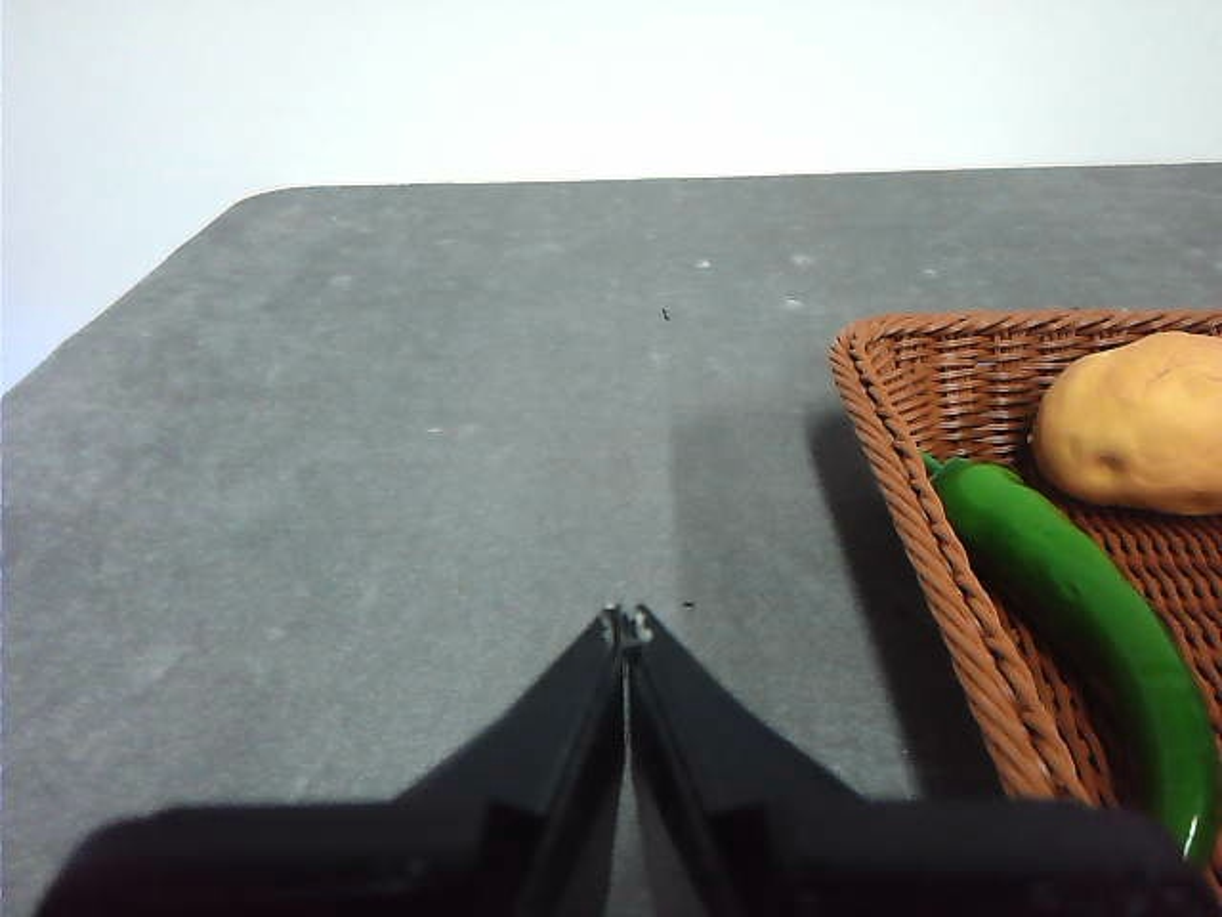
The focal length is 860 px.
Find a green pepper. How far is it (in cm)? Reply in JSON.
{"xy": [1081, 602], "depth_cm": 24.6}
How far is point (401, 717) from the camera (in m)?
0.268
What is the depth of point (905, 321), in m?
0.350
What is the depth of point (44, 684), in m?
0.282
